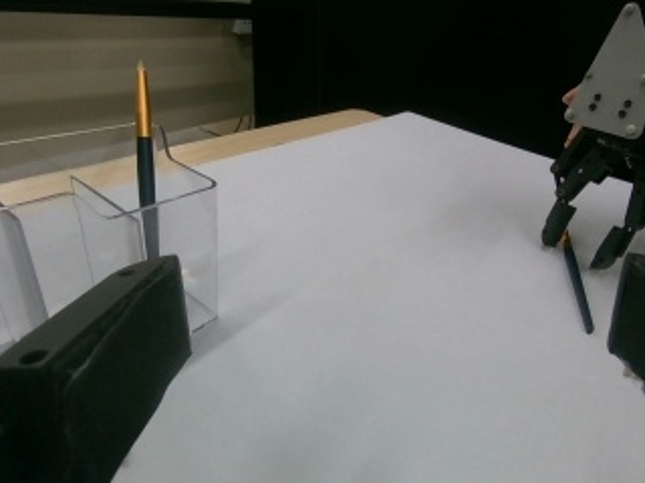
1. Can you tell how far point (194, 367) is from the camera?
Roughly 22.7 cm.
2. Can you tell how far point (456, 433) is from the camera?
Roughly 20.7 cm.
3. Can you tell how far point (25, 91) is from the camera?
Roughly 129.0 cm.
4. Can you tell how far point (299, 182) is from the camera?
Roughly 43.7 cm.
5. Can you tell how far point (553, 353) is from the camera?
Roughly 26.2 cm.
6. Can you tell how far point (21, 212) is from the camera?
Roughly 15.2 cm.
